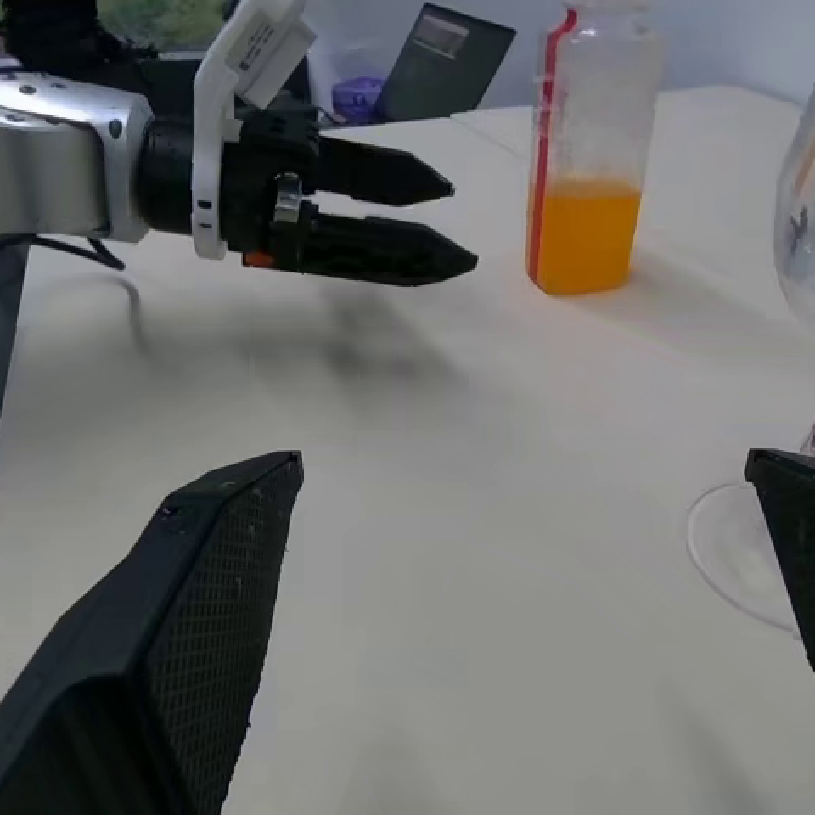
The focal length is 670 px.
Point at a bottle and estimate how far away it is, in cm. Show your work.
Pixel: (593, 145)
Endpoints: (538, 142), (647, 155)
Span in the image = sqrt((647 - 538)^2 + (155 - 142)^2) = 110 px
Physical span ≈ 5.8 cm
Distance from the camera = focal length * physical span / span in the image = 670 * 5.8 / 110 = 35.3 cm
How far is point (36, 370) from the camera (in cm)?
32.7
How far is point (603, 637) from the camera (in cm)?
20.6
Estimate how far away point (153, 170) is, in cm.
27.4
